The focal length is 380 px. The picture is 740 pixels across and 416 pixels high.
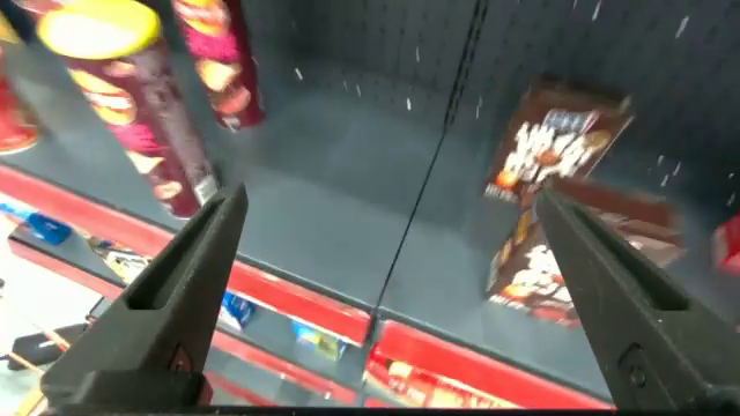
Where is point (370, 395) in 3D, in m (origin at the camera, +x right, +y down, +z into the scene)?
(0.002, 0.344, 0.691)

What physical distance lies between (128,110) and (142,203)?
17.6cm

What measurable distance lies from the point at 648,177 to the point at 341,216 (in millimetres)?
397

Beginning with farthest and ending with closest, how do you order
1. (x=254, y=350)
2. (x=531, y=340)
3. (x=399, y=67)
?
1. (x=254, y=350)
2. (x=399, y=67)
3. (x=531, y=340)

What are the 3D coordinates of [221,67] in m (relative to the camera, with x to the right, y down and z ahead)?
(-0.166, -0.160, 0.418)

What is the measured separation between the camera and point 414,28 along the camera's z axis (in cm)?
45.1

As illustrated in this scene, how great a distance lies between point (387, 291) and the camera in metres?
0.377

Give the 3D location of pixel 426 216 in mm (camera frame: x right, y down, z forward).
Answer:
(65, 8, 429)

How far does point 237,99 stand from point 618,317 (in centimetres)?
46.0

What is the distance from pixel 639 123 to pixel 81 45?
54.1cm

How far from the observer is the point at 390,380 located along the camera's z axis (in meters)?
0.640

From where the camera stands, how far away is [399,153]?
0.483 metres

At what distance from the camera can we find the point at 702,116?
0.410 m

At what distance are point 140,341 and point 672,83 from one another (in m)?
0.519

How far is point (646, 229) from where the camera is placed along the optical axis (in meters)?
0.246

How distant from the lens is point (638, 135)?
17.71 inches

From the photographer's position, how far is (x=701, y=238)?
0.434m

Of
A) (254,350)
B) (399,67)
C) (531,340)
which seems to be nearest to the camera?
(531,340)

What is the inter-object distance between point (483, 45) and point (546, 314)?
0.306 m

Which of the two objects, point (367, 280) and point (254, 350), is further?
point (254, 350)

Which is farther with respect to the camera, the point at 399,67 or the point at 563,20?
the point at 399,67

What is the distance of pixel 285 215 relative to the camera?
1.379 feet
